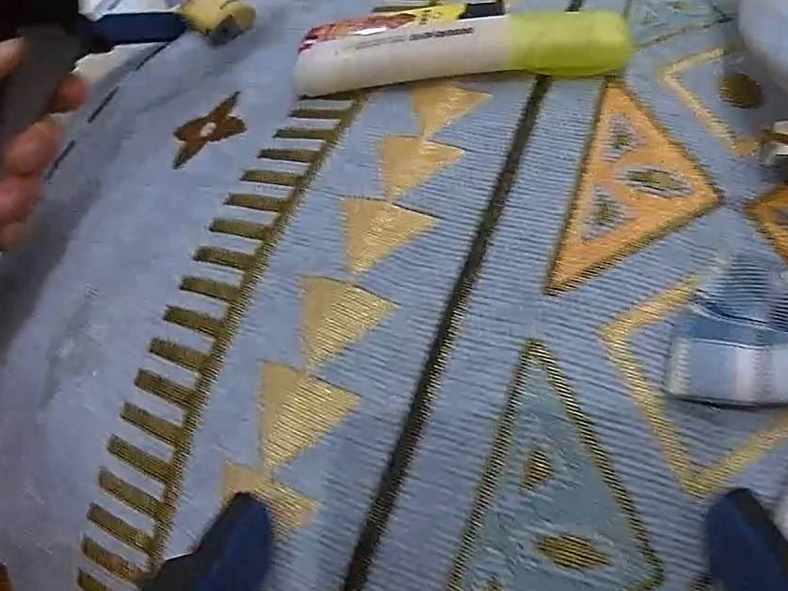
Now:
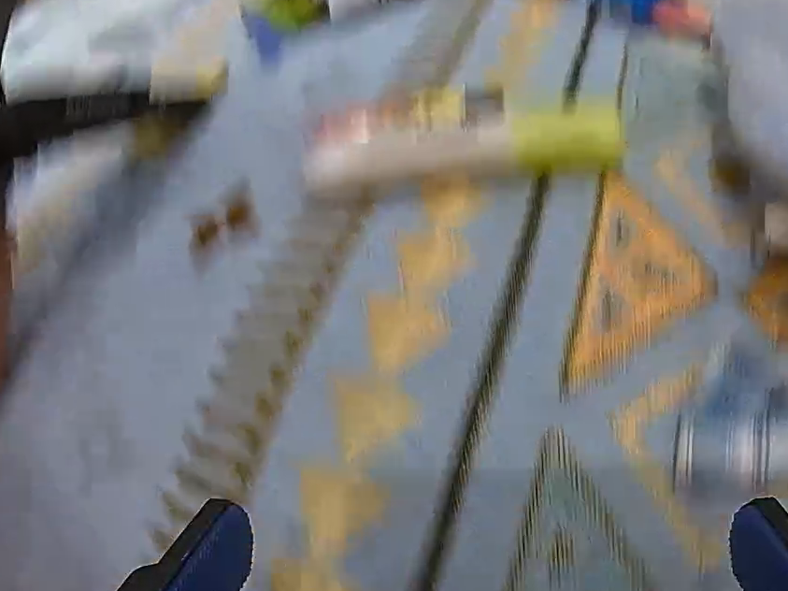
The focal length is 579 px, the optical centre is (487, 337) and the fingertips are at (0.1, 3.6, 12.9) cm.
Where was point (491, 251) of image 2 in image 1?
[480, 154]
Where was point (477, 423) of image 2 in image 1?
[452, 326]
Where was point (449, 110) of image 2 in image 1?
[447, 20]
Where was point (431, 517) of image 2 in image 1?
[396, 425]
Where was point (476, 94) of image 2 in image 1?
[477, 7]
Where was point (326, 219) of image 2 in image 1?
[315, 125]
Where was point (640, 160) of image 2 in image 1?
[645, 71]
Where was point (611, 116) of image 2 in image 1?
[616, 26]
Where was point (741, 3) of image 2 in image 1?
out of view
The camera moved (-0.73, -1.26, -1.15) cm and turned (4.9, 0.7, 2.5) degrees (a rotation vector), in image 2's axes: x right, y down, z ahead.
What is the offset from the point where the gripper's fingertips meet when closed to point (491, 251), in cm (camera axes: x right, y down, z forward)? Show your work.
Match in image 1: (480, 154)
Lens distortion: too large to triangulate
Depth by eye ~ 17.8 cm
Right of the camera = (x - centre x) * depth / focal length = (491 - 487) * 17.8 / 579 = 0.1 cm
Down from the camera = (y - centre y) * depth / focal length = (251 - 337) * 17.8 / 579 = -2.6 cm
From the fingertips = (right, down, depth) - fingertips = (0.1, -2.6, 17.8) - (0.1, 3.6, 12.9) = (0.0, -6.2, 4.9) cm
Between the fingers? no
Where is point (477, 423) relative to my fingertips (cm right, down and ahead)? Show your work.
Match in image 1: (452, 326)
Lens distortion: small
Corrected for the turn = (452, 326) rotated by (-4.9, -0.7, -2.5) degrees = (445, 377)
Disparity in y = 377 - 423 = -46 px
Pixels from centre = 377 - 337 = 40 px
Depth = (focal length * move down - pixels from centre * move ahead) / disparity = (579 * (-1.26) - 40 * (-1.15)) / (-46) = (-729.54 - (-46)) / (-46) = -683.54 / (-46) = 14.9 cm
Right of the camera = (x - centre x) * depth / focal length = (477 - 487) * 14.9 / 579 = -0.3 cm
Down from the camera = (y - centre y) * depth / focal length = (423 - 337) * 14.9 / 579 = 2.2 cm
From the fingertips = (right, down, depth) - fingertips = (-0.3, 2.2, 14.9) - (0.1, 3.6, 12.9) = (-0.4, -1.4, 2.0) cm
Between the fingers? no
